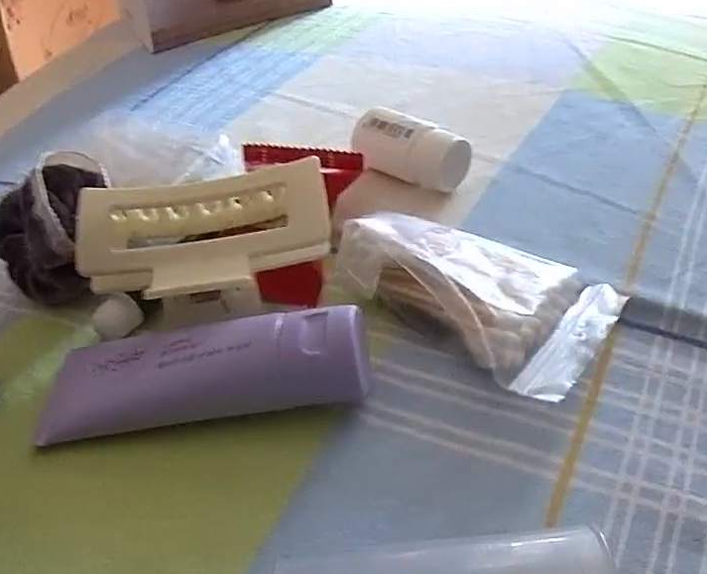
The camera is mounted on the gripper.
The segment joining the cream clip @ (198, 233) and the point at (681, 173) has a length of 8.4in.
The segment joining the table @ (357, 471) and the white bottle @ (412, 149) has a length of 5.7in.
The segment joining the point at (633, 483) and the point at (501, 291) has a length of 2.9in.
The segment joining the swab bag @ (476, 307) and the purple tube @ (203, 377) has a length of 3.3in.
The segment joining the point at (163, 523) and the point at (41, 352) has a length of 3.9in.
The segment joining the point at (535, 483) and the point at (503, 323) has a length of 2.0in.
